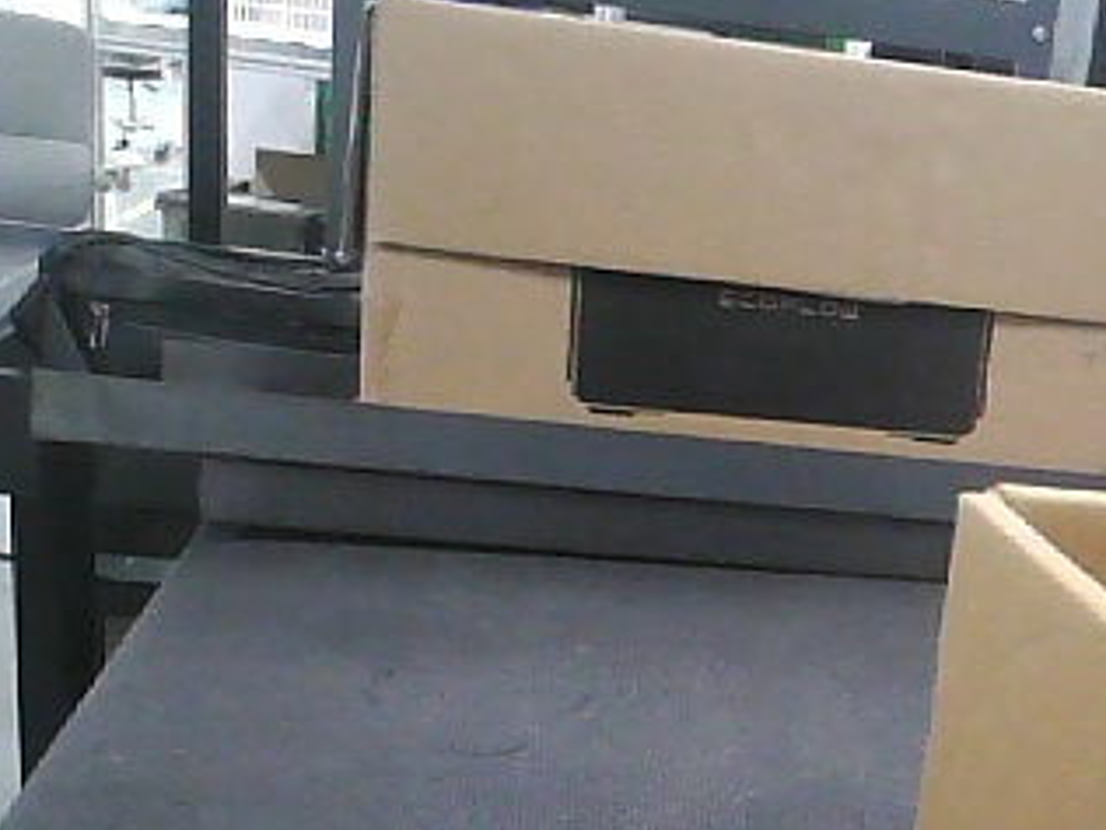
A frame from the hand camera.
### What's your best estimate of how long the black label is? Use mm. Reply in plain English.
around 277 mm

### How about the black label, does it exceed 51 mm across? Return a boolean.
True

